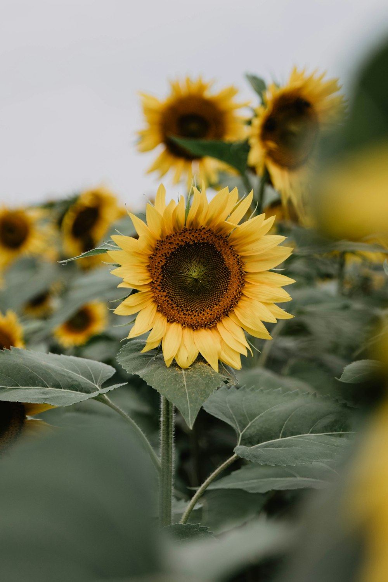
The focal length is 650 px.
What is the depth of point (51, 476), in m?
0.353
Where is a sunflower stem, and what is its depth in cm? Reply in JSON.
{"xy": [166, 463], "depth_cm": 65.0}
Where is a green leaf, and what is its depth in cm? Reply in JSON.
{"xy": [281, 425], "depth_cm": 66.3}
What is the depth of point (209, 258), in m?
0.719
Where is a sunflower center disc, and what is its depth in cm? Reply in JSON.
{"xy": [195, 278], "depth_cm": 71.8}
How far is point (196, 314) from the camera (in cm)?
70.0
